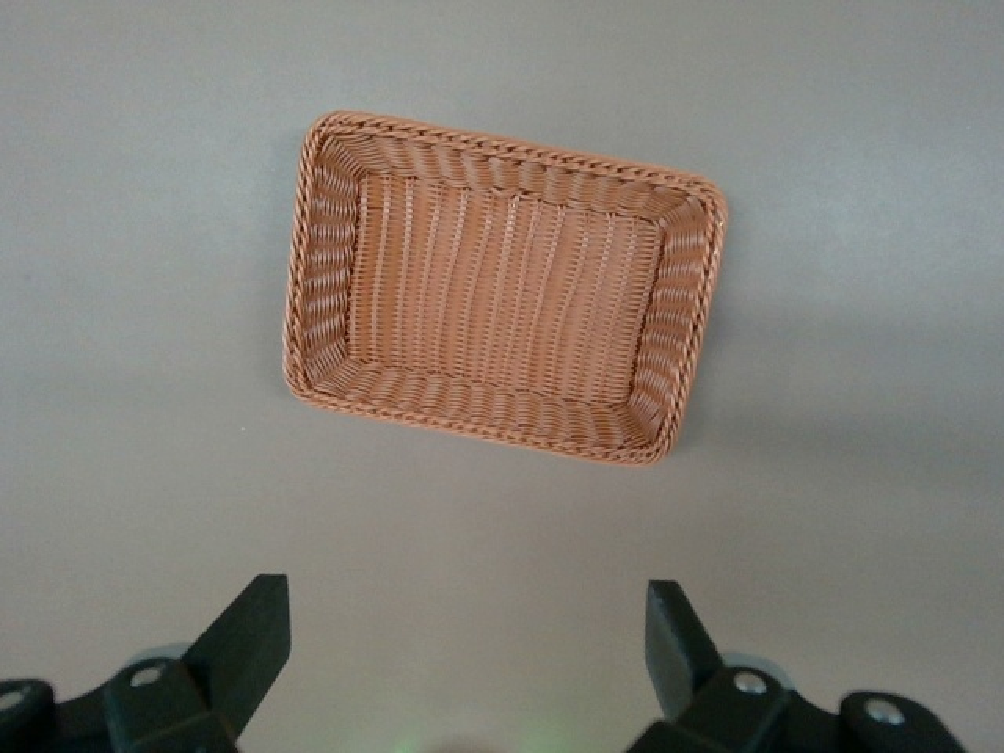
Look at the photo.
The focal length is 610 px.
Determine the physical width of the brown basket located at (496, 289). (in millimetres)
Close to 244 millimetres.

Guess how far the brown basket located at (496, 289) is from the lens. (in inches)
Estimated at 21.9 inches.

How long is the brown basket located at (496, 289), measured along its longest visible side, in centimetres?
Estimated 34.3 centimetres.

